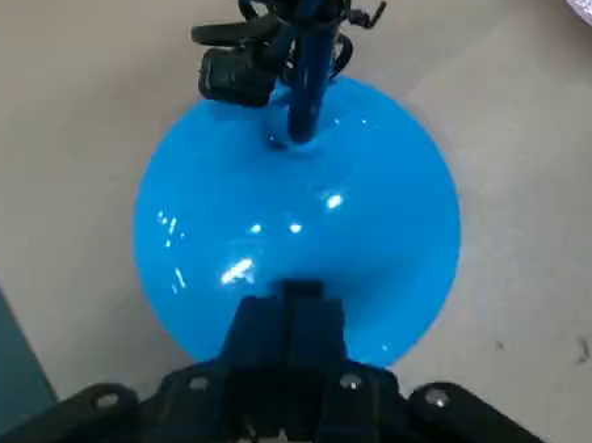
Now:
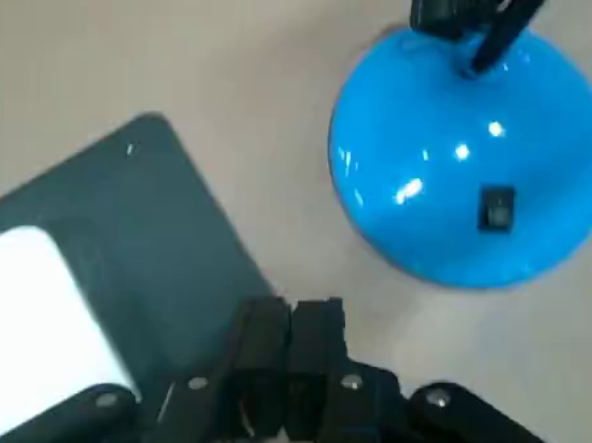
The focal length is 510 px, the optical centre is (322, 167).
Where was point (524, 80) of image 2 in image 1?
[363, 145]
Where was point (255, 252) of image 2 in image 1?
[41, 351]
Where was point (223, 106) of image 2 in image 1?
[20, 176]
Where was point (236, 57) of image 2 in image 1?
[41, 117]
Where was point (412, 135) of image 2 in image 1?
[231, 211]
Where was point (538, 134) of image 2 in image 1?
[378, 207]
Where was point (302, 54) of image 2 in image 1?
[117, 114]
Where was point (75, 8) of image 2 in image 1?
out of view
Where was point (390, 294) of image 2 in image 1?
hidden
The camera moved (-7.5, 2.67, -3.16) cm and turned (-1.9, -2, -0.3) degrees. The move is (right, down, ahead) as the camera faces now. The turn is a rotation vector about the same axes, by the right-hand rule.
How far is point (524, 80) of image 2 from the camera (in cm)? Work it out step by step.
Same point in image 1: (363, 145)
Lens distortion: small
With the camera's turn undone = (363, 145) rotated by (1.9, 2, 0.3) degrees = (381, 128)
Parallax in x = 381 − 524 = -143 px
Pixels from centre = 381 − 322 = 59 px
Depth = (focal length × move right − pixels from centre × move ahead) / parallax = (510 × (-7.5) − 59 × (-3.16)) / (-143) = (-3825 − (-186.44)) / (-143) = -3638.56 / (-143) = 25.4 cm
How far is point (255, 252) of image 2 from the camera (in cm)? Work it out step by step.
Same point in image 1: (41, 351)
Lens distortion: small
With the camera's turn undone = (41, 351) rotated by (1.9, 2, 0.3) degrees = (66, 328)
Parallax in x = 66 − 255 = -189 px
Pixels from centre = 66 − 322 = -256 px
Depth = (focal length × move right − pixels from centre × move ahead) / parallax = (510 × (-7.5) − (-256) × (-3.16)) / (-189) = (-3825 − 808.96) / (-189) = -4633.96 / (-189) = 24.5 cm
